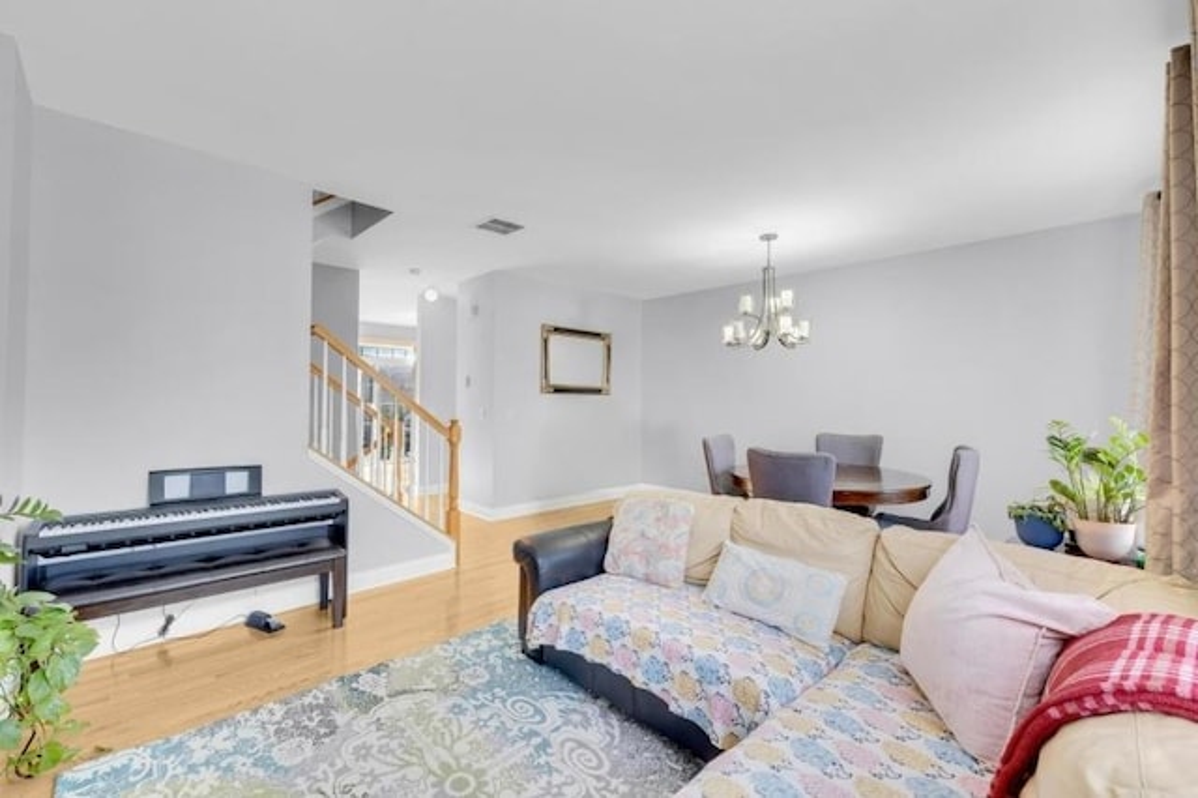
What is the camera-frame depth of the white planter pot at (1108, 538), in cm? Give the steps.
Edges: (1072, 529), (1136, 533)
Real size across the view ~ 22.3 cm
Size in pixels = sqrt((1136 - 1072)**2 + (533 - 529)**2) = 64 px
Focal length ~ 520 px
Distance = focal length * real size / size in pixels = 520 * 22.3 / 64 = 181.2 cm
